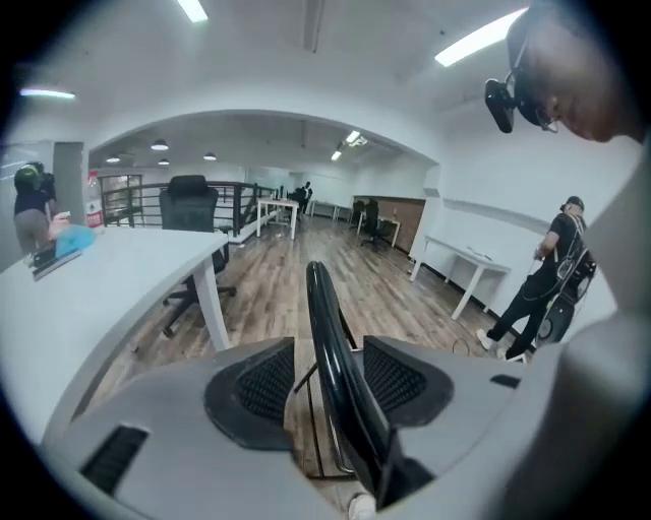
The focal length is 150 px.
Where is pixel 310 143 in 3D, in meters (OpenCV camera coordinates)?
(-0.669, -4.534, 5.037)

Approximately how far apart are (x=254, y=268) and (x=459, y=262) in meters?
3.29

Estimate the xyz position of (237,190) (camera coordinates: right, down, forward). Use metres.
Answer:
(-1.479, -1.166, 2.172)

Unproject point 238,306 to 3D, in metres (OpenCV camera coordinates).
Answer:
(-0.760, 0.380, 1.174)

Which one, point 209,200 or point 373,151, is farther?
point 373,151

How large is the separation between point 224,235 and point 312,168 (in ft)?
20.11

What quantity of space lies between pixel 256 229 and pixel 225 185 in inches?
51.51

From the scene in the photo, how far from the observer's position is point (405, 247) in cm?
376.3

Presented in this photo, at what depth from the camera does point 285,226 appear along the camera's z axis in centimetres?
418.9

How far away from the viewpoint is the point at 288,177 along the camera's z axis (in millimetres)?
5470

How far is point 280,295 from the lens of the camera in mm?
1432

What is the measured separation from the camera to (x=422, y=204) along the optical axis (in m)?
3.19

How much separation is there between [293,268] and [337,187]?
16.330 feet

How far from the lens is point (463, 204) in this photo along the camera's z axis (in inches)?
85.11

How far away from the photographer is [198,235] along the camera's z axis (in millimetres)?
398

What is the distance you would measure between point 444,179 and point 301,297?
131.17 inches

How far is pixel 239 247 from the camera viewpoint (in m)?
2.31

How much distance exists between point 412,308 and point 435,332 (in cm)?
39.4

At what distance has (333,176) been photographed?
5.64m

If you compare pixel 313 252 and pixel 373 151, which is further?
pixel 373 151

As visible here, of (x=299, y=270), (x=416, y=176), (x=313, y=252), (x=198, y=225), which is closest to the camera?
(x=198, y=225)

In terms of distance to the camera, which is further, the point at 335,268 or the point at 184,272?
the point at 335,268

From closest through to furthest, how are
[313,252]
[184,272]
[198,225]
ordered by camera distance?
[184,272] < [198,225] < [313,252]
